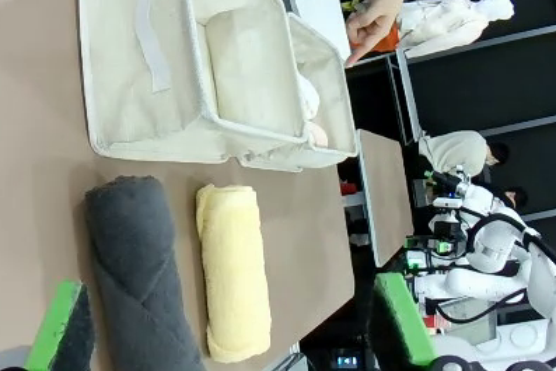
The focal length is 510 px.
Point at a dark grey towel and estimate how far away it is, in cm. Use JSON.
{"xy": [156, 354], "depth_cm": 40.9}
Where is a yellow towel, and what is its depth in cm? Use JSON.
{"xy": [240, 322], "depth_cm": 57.0}
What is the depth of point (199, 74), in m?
0.43
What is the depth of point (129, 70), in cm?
48.2
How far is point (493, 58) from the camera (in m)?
4.10
